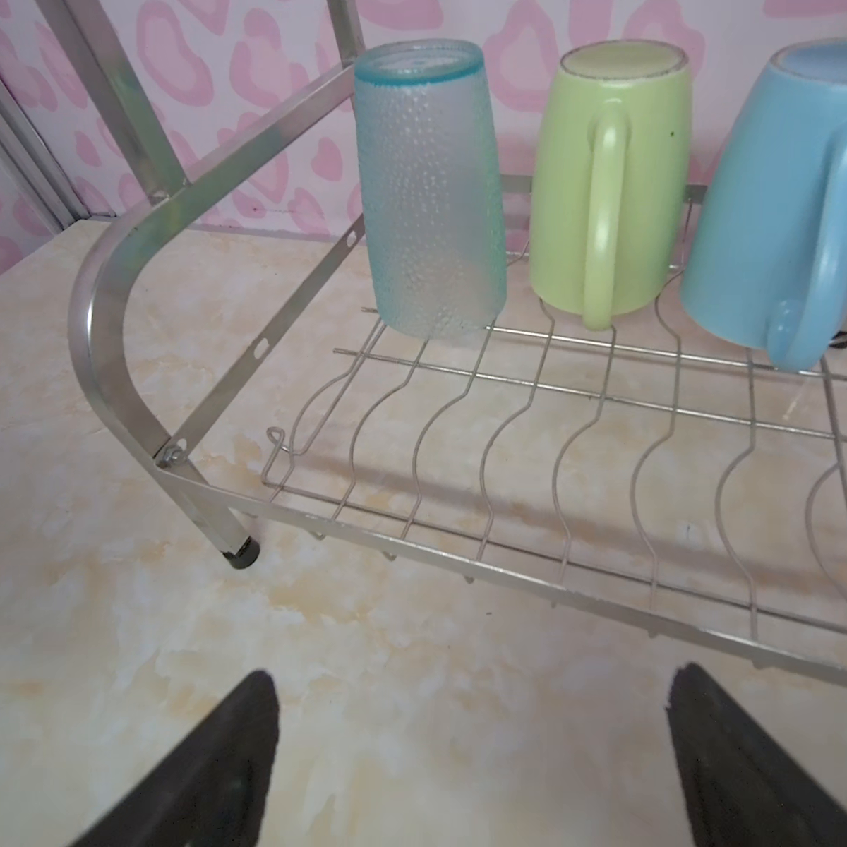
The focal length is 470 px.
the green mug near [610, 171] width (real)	7.3 cm
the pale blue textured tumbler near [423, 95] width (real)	6.7 cm
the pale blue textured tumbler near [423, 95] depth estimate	19.4 cm
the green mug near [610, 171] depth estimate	20.3 cm
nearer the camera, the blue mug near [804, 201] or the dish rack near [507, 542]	the blue mug
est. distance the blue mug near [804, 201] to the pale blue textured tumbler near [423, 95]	15.9 cm
